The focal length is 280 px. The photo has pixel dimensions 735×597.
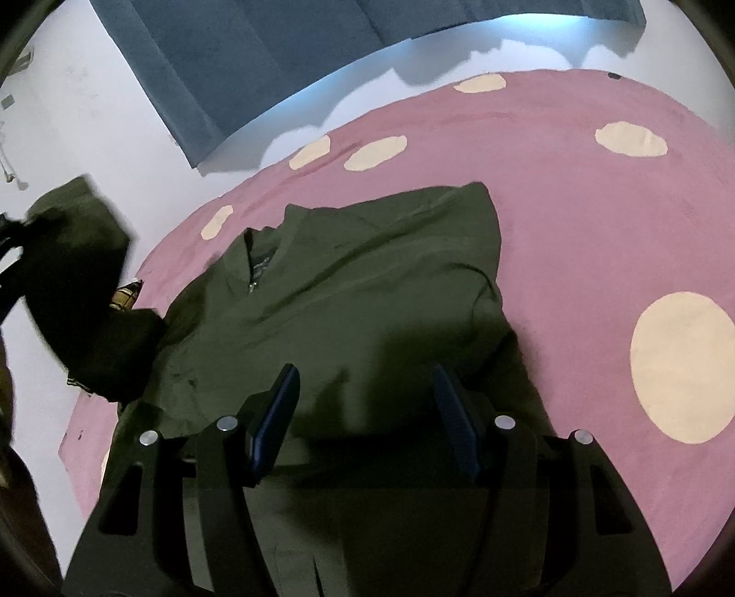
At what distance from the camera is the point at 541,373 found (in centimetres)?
12.8

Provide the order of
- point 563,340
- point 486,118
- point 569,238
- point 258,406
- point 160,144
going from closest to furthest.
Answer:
1. point 258,406
2. point 563,340
3. point 569,238
4. point 486,118
5. point 160,144

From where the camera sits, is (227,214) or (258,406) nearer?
(258,406)

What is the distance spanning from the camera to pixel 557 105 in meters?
0.280

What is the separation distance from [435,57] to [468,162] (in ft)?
1.841

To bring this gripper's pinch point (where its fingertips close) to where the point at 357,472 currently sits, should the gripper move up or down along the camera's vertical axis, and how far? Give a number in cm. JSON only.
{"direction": "down", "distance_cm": 5.1}

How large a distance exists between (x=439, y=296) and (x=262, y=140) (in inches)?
33.89

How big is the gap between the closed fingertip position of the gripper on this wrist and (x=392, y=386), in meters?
0.018

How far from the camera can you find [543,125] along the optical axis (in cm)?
26.5

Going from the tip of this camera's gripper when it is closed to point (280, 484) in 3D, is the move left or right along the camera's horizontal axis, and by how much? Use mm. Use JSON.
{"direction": "left", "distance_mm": 51}

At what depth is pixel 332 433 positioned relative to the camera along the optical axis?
0.138 metres

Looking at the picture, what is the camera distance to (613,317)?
0.119m

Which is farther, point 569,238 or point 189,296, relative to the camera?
point 189,296

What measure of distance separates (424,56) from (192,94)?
25.08 inches

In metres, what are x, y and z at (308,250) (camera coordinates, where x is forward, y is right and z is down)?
(0.284, -0.062, -0.048)

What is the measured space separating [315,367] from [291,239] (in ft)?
0.631

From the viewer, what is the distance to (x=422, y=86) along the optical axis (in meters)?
0.614

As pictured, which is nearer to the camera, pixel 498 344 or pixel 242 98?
pixel 498 344

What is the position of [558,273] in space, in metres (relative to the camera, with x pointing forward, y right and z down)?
(0.155, 0.123, -0.015)

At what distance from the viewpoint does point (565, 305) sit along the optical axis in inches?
5.56

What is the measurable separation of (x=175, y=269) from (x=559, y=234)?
69.9cm

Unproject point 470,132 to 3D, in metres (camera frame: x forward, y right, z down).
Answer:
(0.322, 0.137, -0.224)

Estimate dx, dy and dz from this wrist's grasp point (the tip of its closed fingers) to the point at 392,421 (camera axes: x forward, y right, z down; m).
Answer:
(0.000, 0.010, 0.024)

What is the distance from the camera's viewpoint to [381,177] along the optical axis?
343 mm

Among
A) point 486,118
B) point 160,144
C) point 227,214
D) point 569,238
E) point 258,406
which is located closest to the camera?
point 258,406

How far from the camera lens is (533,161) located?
0.233 meters

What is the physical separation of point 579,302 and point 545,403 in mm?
65
